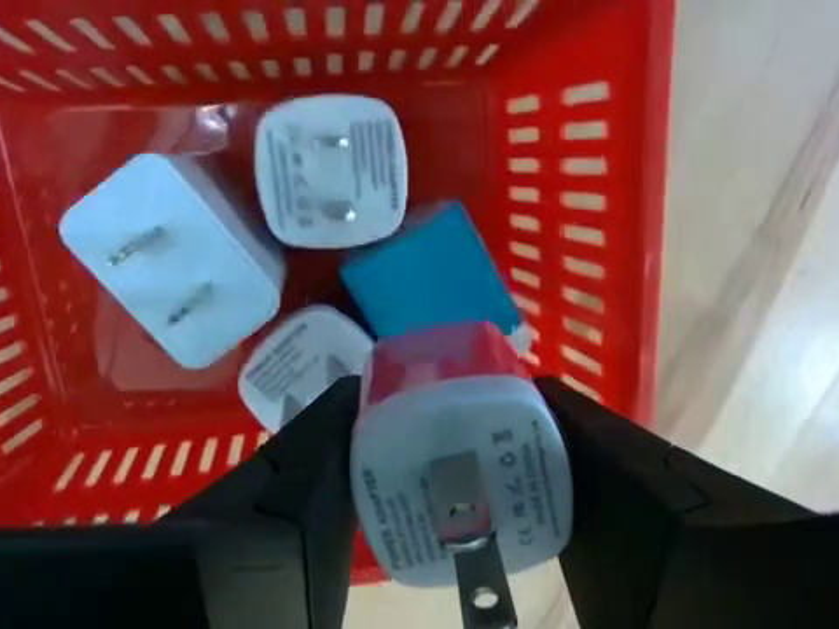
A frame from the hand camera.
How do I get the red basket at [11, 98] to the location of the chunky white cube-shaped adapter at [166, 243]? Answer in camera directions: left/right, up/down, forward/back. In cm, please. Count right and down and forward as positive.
[4.5, 3.6, -2.3]
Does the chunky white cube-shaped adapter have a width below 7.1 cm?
Yes.
